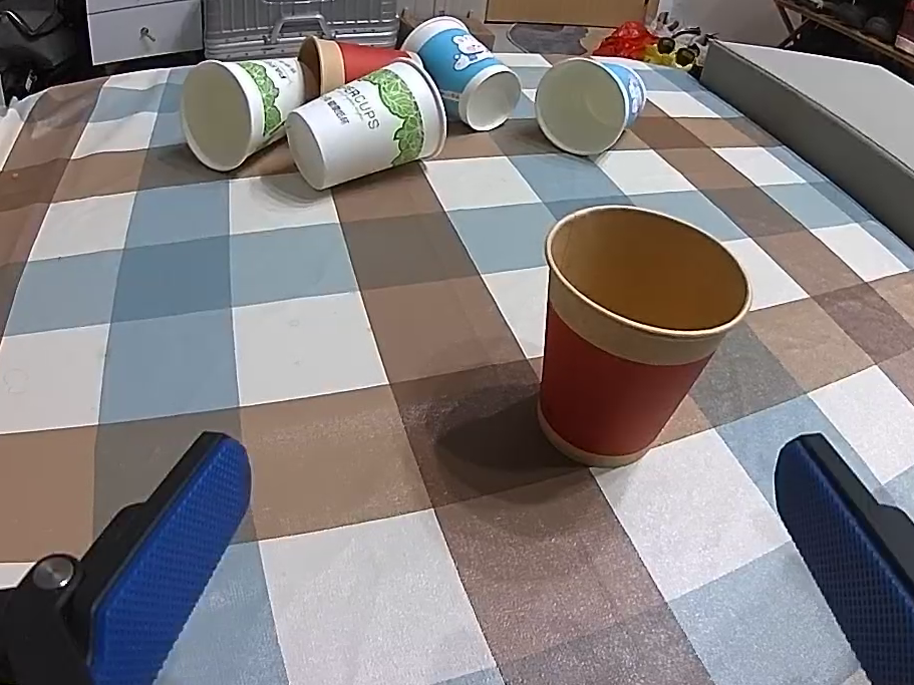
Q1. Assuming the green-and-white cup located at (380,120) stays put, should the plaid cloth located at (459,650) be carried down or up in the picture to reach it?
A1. Up

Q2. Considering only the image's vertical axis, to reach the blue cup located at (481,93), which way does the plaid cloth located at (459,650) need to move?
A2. Up

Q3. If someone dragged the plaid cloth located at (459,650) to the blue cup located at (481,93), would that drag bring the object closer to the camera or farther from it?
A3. Farther

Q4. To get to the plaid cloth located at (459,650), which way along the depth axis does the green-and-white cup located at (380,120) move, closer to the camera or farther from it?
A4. Closer

